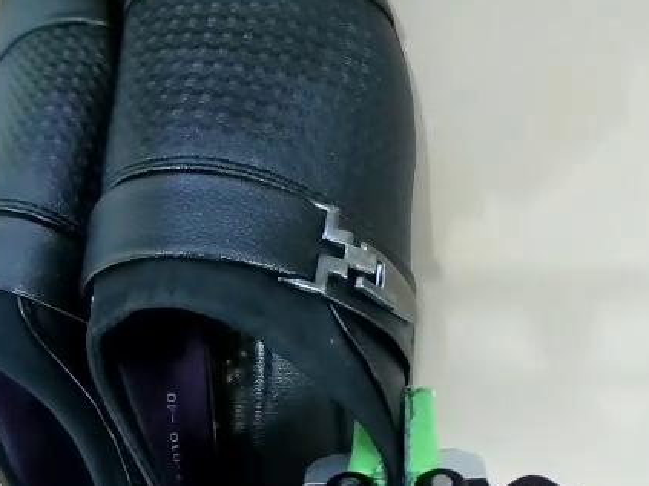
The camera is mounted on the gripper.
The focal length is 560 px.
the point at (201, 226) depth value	11.2 cm
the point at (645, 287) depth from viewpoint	17.7 cm
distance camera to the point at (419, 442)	11.5 cm
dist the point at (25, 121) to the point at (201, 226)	9.1 cm
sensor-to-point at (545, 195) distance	18.1 cm
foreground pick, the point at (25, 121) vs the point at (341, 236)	the point at (341, 236)
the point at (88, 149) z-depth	16.0 cm
